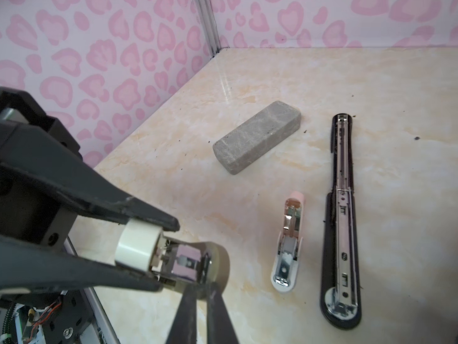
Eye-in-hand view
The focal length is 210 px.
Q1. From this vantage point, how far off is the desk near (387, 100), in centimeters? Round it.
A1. Measured from the camera, the desk near (387, 100) is 36 centimeters away.

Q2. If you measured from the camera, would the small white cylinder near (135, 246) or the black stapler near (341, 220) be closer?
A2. In the depth comparison of the small white cylinder near (135, 246) and the black stapler near (341, 220), the closer one is the small white cylinder.

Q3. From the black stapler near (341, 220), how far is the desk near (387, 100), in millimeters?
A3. Going straight from the black stapler near (341, 220) to the desk near (387, 100) covers 259 millimeters.

